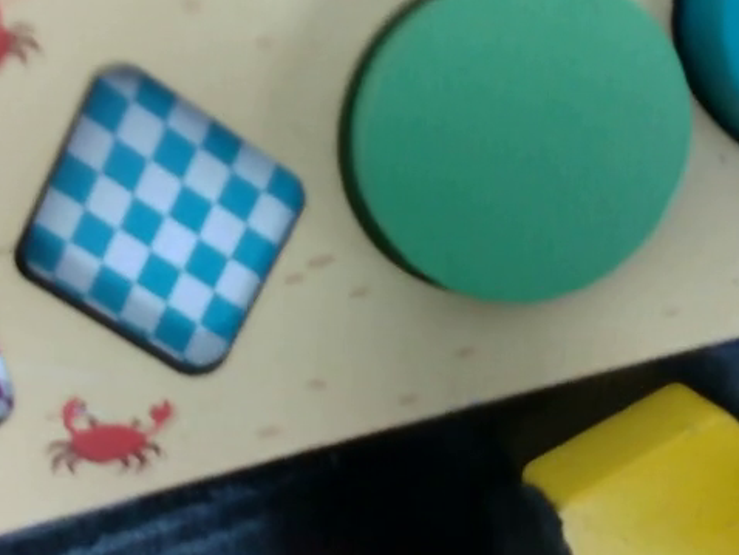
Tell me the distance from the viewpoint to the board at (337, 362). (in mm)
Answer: around 115 mm
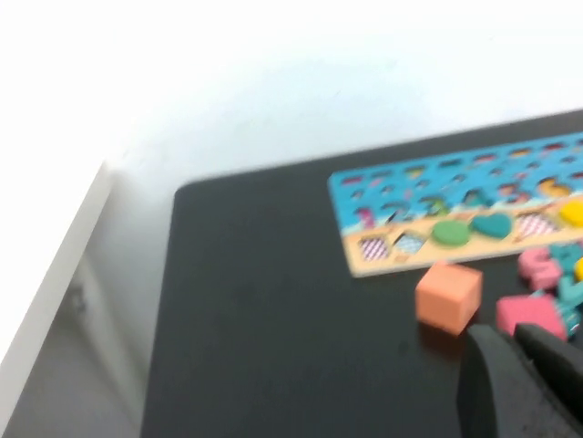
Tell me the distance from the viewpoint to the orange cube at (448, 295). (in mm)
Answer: around 405 mm
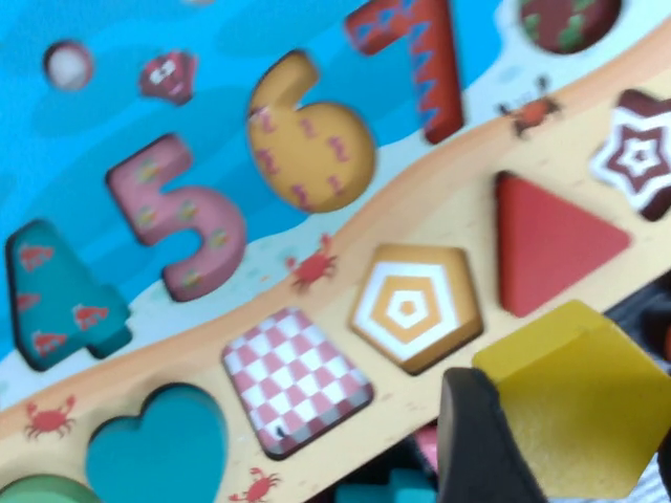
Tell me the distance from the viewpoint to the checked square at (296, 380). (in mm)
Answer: around 179 mm
